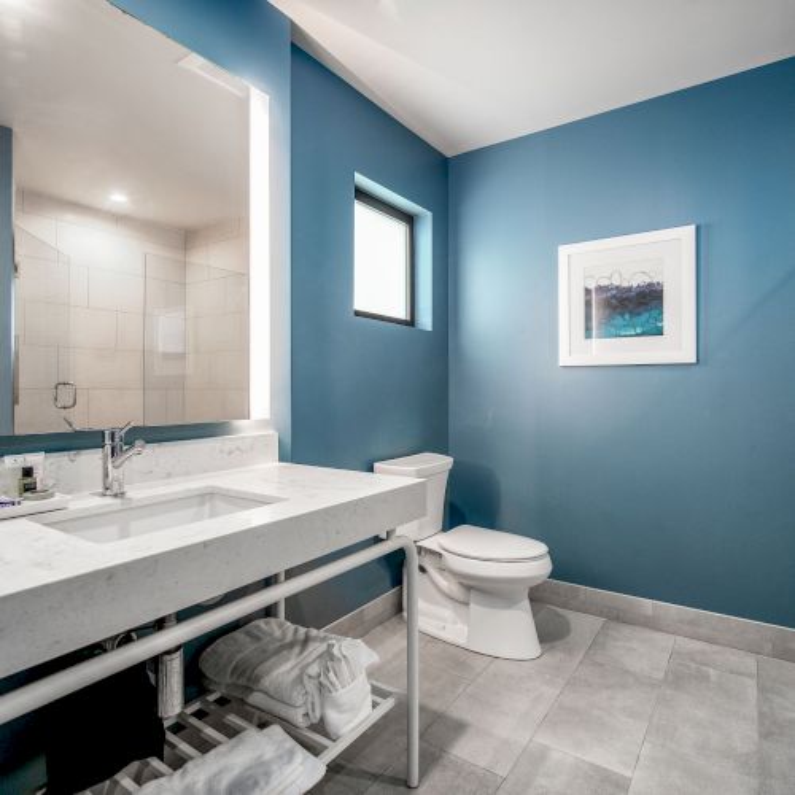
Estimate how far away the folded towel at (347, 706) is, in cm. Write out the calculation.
Opposite edges: (322, 720), (371, 695)
Physical span ≈ 13.9 cm
Apparent span = √((371 - 322)² + (720 - 695)²) = 55 px
Focal length ≈ 530 px
Distance from the camera = focal length × physical span / apparent span = 530 × 13.9 / 55 = 133.9 cm
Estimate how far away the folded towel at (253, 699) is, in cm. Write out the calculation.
Opposite edges: (206, 677), (312, 722)
Physical span ≈ 28.9 cm
Apparent span = √((312 - 206)² + (722 - 677)²) = 115 px
Distance from the camera = focal length × physical span / apparent span = 530 × 28.9 / 115 = 133.2 cm
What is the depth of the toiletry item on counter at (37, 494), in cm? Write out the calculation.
Opposite edges: (22, 498), (55, 492)
Physical span ≈ 7.2 cm
Apparent span = √((55 - 22)² + (498 - 492)²) = 34 px
Distance from the camera = focal length × physical span / apparent span = 530 × 7.2 / 34 = 112.2 cm
